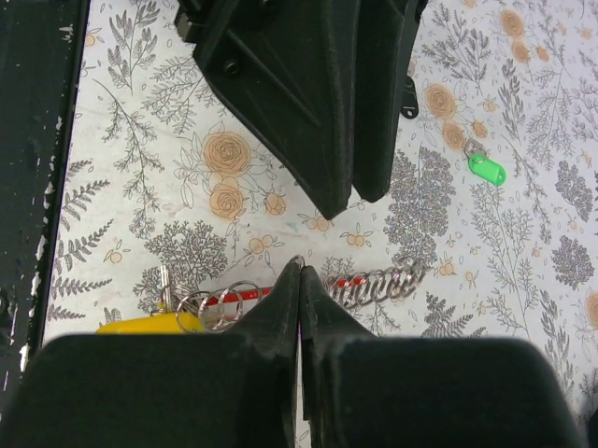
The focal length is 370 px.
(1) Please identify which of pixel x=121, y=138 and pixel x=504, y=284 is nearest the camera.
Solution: Pixel x=121, y=138
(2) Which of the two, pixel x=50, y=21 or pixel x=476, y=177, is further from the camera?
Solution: Pixel x=476, y=177
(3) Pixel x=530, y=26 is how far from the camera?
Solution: 18.2 in
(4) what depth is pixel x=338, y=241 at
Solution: 12.4 in
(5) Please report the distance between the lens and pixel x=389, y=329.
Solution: 12.2 in
